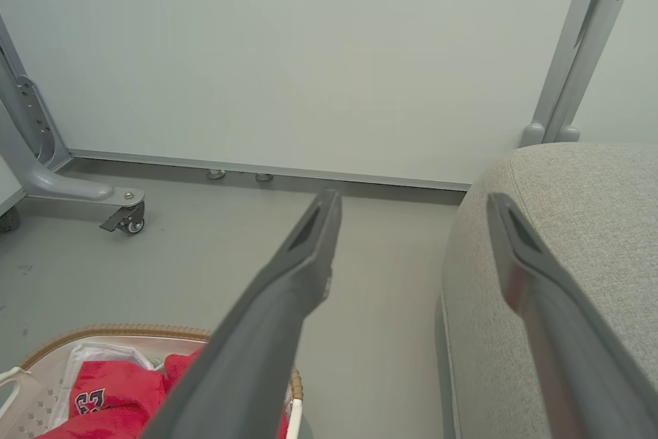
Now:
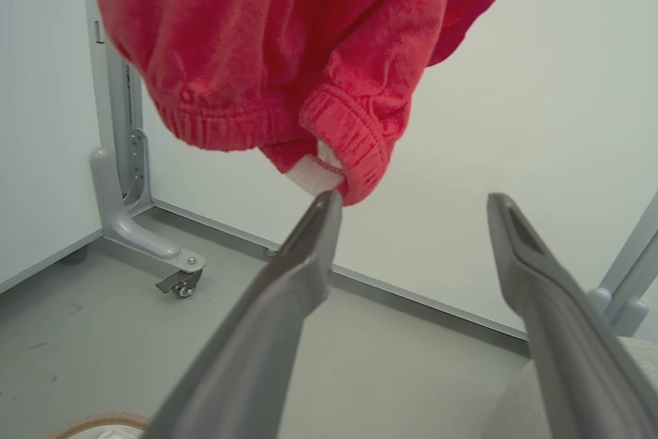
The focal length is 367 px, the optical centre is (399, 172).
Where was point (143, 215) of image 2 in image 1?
[64, 168]
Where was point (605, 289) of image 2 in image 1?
[537, 123]
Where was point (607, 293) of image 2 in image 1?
[540, 127]
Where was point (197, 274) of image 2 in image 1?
[140, 206]
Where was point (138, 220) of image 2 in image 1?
[60, 172]
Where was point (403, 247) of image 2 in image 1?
[341, 131]
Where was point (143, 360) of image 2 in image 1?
[109, 295]
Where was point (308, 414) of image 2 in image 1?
hidden
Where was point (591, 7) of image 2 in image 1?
out of view
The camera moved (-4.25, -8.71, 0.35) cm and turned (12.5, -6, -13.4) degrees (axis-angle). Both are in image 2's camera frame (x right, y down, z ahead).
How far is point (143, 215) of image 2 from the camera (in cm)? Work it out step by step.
In image 1: (64, 168)
Lens distortion: too large to triangulate
Depth: about 87.8 cm
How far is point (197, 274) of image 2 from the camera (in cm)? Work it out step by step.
In image 1: (140, 206)
Lens distortion: small
Corrected for the turn = (140, 206) rotated by (-12.5, 6, 13.4) degrees = (178, 228)
Disparity in y = 228 - 274 = -46 px
Pixels from centre = 228 - 172 = 56 px
Depth = (focal length * move down - pixels from centre * move ahead) / disparity = (367 * (-8.71) - 56 * 0.35) / (-46) = (-3196.57 - 19.6) / (-46) = -3216.17 / (-46) = 69.9 cm
